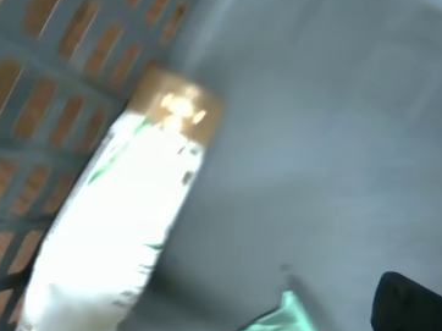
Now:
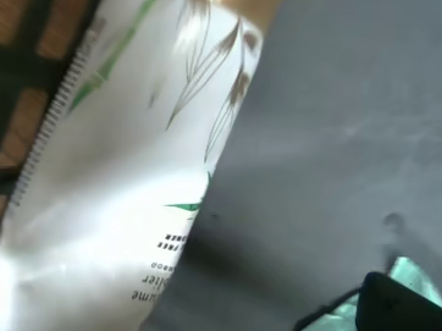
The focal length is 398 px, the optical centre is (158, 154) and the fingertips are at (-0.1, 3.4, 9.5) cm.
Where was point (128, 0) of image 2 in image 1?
[128, 125]
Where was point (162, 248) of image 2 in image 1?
[138, 272]
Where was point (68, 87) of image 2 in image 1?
[88, 171]
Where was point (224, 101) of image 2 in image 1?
[178, 185]
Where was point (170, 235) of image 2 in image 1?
[142, 264]
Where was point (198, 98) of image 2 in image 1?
[162, 182]
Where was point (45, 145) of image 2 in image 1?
[72, 199]
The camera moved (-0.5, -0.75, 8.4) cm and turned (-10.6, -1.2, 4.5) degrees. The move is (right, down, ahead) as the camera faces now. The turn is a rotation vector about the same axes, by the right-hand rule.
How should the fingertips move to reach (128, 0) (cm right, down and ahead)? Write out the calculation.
Same point in image 1: (128, 125)
Lens distortion: small
Without the rotation = (128, 125) rotated by (10.6, 1.2, -4.5) degrees = (130, 51)
Shift in y = 51 - 0 = 51 px
Pixels from centre = 51 - 154 = -103 px
Depth = (focal length · move down - pixels from centre · move ahead) / shift = (398 · (-0.75) - (-103) · 8.4) / 51 = (-298.5 - (-865.2)) / 51 = 566.7 / 51 = 11.1 cm
Right of the camera = (x - centre x) · depth / focal length = (128 - 158) · 11.1 / 398 = -0.8 cm
Down from the camera = (y - centre y) · depth / focal length = (0 - 154) · 11.1 / 398 = -4.3 cm
Offset = (right, down, depth) - fingertips = (-0.8, -4.3, 11.1) - (-0.1, 3.4, 9.5) = (-0.7, -7.7, 1.6) cm
Is that point where the fingertips would close? no
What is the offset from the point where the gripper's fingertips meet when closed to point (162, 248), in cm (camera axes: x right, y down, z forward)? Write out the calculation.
Same point in image 1: (138, 272)
Lens distortion: small
Without the rotation = (138, 272) rotated by (10.6, 1.2, -4.5) degrees = (153, 196)
Shift in y = 196 - 248 = -52 px
Pixels from centre = 196 - 154 = 42 px
Depth = (focal length · move down - pixels from centre · move ahead) / shift = (398 · (-0.75) - 42 · 8.4) / (-52) = (-298.5 - 352.8) / (-52) = -651.3 / (-52) = 12.5 cm
Right of the camera = (x - centre x) · depth / focal length = (162 - 158) · 12.5 / 398 = 0.1 cm
Down from the camera = (y - centre y) · depth / focal length = (248 - 154) · 12.5 / 398 = 3.0 cm
Offset = (right, down, depth) - fingertips = (0.1, 3.0, 12.5) - (-0.1, 3.4, 9.5) = (0.2, -0.4, 3.0) cm
Is that point where the fingertips would close? no
